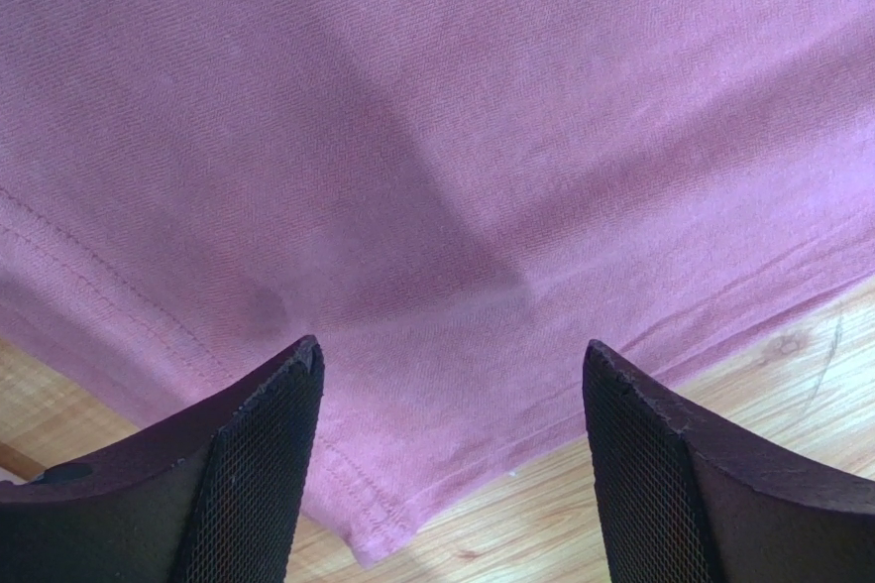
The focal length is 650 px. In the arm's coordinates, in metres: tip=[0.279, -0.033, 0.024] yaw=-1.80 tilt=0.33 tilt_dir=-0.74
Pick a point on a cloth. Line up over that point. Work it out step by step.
Cloth: at (465, 140)
Where the gripper would land: (439, 307)
Offset right in the image ≈ 0.006 m
Offset up in the image ≈ 0.046 m
Image right, in the arm's axes = (cos(yaw), sin(yaw)) = (cos(-1.80), sin(-1.80)) = (-0.227, -0.974)
Image up, in the arm's axes = (-sin(yaw), cos(yaw)) = (0.974, -0.227)
Move = offset right × image right + offset up × image up = 0.006 × (-0.227, -0.974) + 0.046 × (0.974, -0.227) = (0.043, -0.016) m
Goal = tip + move = (0.279, -0.033) + (0.043, -0.016) = (0.322, -0.049) m
Length of the move = √(0.043² + (-0.016)²) = 0.046 m
Lined up to begin with (within 0.02 m)? 0.046 ≥ 0.02, so no
